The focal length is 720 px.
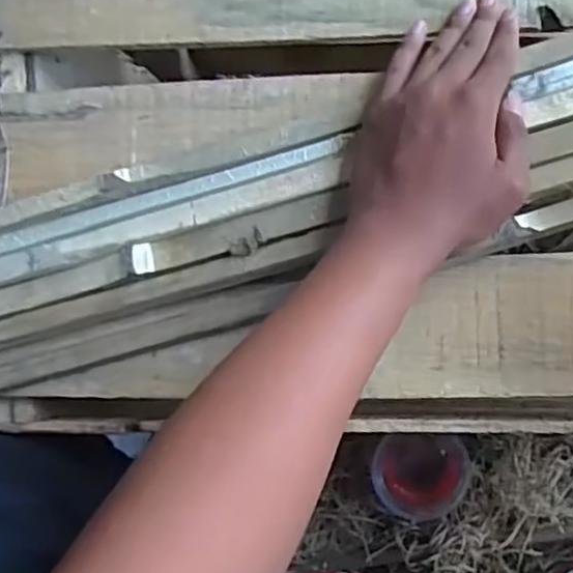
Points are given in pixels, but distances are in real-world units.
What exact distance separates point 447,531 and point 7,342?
0.436 meters

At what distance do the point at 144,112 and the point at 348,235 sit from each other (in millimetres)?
202

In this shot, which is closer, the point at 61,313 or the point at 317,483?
the point at 317,483

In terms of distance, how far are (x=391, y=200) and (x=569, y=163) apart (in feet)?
0.383

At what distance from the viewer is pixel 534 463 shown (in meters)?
0.718

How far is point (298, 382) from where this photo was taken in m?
0.339

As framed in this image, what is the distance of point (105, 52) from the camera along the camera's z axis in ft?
2.122

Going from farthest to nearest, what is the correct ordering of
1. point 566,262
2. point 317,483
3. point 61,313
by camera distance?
point 61,313
point 566,262
point 317,483

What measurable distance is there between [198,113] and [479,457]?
0.452 meters

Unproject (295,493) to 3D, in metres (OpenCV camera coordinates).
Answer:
(0.007, 0.095, 0.337)

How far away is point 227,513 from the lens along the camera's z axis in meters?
0.309

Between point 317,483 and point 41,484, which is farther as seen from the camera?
point 41,484

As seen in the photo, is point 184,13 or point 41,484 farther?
point 184,13

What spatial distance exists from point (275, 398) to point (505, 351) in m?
0.181

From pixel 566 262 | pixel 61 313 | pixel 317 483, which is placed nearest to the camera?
pixel 317 483

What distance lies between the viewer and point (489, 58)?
0.428 meters

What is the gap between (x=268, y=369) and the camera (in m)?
0.343

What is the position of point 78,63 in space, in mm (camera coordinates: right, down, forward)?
(-158, -177, 611)

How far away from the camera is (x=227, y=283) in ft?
1.588

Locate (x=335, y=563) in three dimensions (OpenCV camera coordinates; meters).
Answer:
(0.057, 0.292, 0.770)

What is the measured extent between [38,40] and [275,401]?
1.107 feet

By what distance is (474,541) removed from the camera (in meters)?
0.687

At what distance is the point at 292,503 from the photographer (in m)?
0.336
